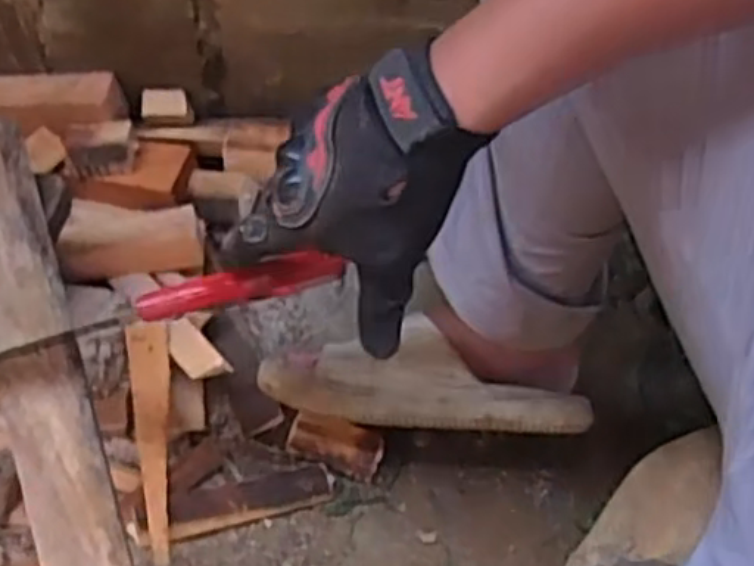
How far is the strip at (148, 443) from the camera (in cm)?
80.0
